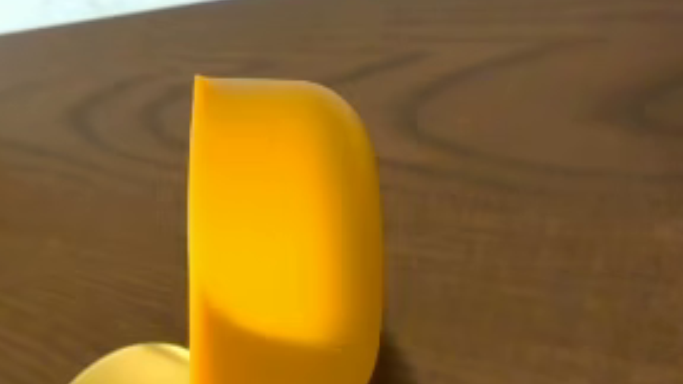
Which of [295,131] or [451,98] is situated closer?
[295,131]

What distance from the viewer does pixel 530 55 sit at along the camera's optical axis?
0.424 metres

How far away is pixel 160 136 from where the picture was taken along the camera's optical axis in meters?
0.531

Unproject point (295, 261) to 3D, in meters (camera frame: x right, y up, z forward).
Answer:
(-0.006, -0.009, 0.101)

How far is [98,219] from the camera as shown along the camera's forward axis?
20.33 inches

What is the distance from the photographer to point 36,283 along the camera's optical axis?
1.679 ft

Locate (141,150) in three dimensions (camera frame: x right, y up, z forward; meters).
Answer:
(-0.141, 0.030, 0.532)

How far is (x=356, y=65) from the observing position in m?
0.477

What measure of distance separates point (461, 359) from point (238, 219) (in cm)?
27.0

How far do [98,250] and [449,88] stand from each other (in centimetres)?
24.6

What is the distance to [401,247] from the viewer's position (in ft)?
1.303

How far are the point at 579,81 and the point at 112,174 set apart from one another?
308mm

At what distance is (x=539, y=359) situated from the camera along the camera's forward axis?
0.339 m

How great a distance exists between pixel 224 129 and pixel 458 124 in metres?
0.325

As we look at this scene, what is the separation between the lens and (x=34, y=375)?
18.31 inches

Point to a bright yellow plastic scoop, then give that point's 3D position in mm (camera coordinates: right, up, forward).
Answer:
[281,242], at (-8, -7, 101)

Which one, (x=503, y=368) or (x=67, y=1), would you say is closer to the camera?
(x=503, y=368)

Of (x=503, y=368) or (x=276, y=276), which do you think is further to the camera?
(x=503, y=368)
